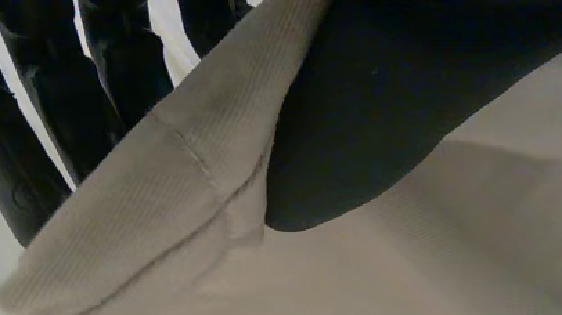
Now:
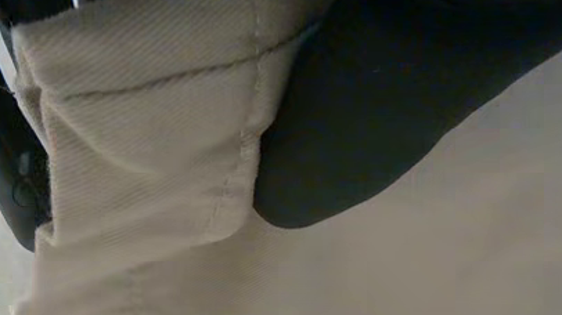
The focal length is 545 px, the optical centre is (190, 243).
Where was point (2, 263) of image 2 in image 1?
out of view
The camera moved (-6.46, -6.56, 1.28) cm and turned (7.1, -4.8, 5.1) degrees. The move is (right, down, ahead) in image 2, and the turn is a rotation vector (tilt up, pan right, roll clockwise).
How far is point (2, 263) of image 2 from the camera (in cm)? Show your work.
Match in image 1: out of view, so can't triangulate
Estimated depth ≈ 60.8 cm
